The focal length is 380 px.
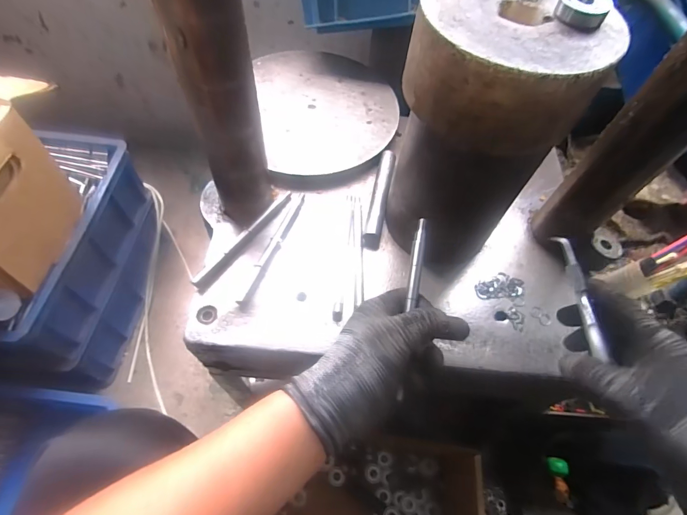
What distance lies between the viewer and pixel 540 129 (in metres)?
0.272

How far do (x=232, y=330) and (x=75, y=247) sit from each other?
41.2 centimetres

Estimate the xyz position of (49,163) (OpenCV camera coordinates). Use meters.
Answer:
(-0.421, -0.134, 0.546)

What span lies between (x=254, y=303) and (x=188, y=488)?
200 millimetres

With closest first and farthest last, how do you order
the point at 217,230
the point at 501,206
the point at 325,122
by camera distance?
the point at 501,206 → the point at 217,230 → the point at 325,122

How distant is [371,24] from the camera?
0.548 metres

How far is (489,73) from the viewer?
24.5cm

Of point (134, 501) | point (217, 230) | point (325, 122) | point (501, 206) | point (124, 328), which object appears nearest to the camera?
point (134, 501)

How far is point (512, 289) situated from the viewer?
1.444 ft

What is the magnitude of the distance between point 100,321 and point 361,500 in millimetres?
579

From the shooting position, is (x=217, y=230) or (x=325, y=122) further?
(x=325, y=122)

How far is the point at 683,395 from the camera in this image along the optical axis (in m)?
0.260

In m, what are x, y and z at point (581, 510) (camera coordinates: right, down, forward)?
(0.339, 0.360, 0.543)

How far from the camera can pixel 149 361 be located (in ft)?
2.600

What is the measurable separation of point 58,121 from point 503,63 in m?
1.238

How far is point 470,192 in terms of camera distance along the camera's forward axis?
35.0cm

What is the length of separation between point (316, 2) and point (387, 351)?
49.9cm

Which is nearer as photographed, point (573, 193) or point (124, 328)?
point (573, 193)

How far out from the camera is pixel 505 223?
19.43 inches

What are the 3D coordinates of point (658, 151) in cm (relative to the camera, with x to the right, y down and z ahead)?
(27.8, -9.3, 33.8)

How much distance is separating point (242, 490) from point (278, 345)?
0.525 ft

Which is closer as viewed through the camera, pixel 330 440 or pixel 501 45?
pixel 501 45

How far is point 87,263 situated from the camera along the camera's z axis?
66.6 centimetres
